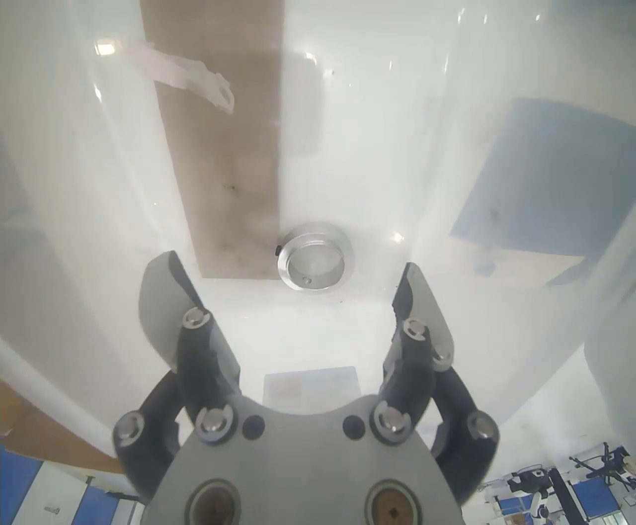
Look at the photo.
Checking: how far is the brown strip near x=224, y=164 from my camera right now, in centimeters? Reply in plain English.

The distance from the camera to the brown strip near x=224, y=164 is 12.7 cm.

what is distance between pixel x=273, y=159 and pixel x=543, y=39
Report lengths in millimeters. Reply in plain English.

Straight-line distance, pixel x=273, y=159 to pixel x=543, y=39: 139 mm.

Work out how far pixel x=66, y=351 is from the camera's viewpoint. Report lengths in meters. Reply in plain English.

Pixel x=66, y=351 has a depth from the camera of 0.227 m.

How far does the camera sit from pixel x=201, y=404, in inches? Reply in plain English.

Seen from the camera, pixel x=201, y=404 lies at a depth of 2.5 in.

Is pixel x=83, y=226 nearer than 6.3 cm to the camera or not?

Nope

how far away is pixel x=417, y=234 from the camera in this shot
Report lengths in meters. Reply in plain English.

In camera coordinates, pixel x=417, y=234 has a depth of 0.152 m.

